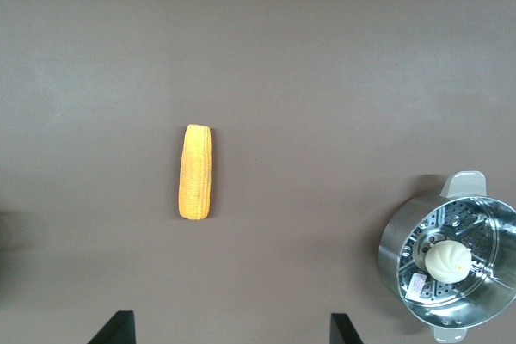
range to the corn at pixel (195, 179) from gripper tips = 38.4 centimeters
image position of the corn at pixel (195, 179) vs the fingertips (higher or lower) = higher
